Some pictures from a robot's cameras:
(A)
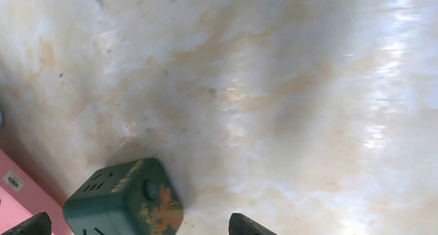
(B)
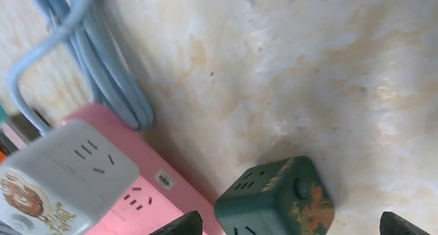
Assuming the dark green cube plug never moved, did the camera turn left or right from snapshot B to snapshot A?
Right.
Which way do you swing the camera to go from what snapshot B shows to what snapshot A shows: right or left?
Right.
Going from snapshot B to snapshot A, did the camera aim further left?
No.
